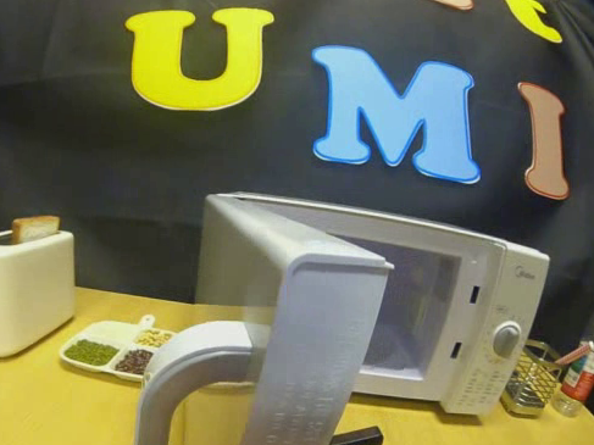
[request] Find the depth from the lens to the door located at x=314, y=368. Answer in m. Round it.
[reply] 0.10
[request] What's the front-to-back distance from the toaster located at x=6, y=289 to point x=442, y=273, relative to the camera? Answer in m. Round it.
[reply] 0.10
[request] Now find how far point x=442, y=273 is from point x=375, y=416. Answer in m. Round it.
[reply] 0.20
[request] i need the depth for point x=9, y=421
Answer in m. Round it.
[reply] 0.25
